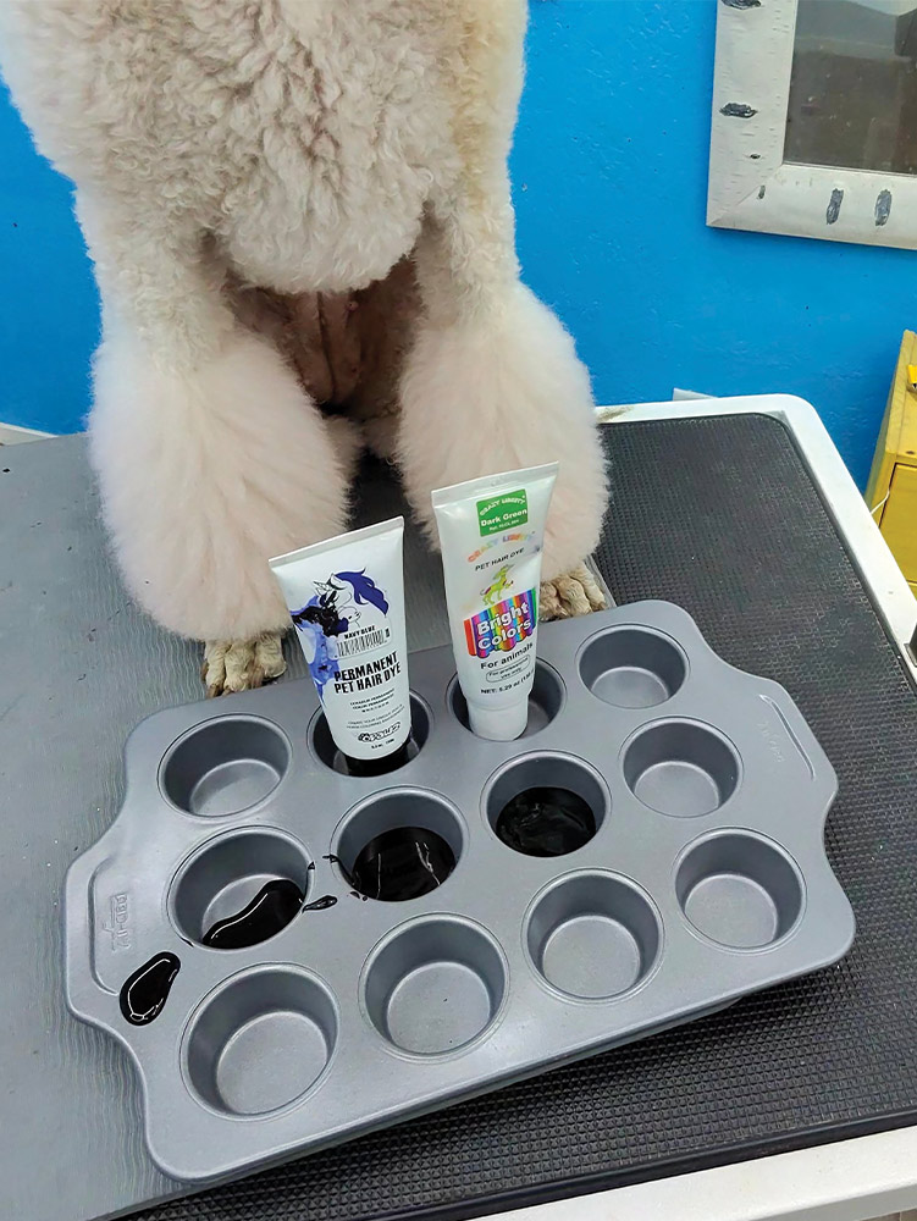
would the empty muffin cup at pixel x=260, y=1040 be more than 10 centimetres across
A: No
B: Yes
A
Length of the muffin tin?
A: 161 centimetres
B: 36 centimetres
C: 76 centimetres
B
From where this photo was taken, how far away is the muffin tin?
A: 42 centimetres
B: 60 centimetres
B
